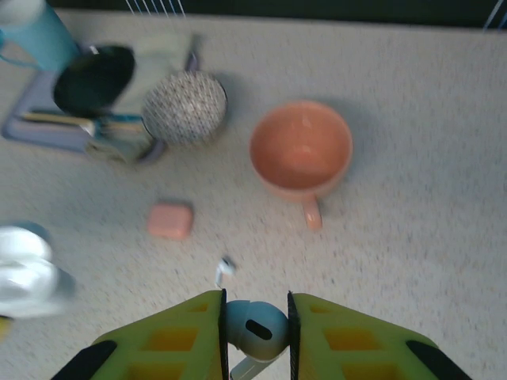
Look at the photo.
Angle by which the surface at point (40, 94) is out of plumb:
89°
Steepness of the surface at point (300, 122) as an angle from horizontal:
77°
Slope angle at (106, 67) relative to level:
3°
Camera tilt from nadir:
25°
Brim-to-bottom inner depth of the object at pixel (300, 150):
72 mm
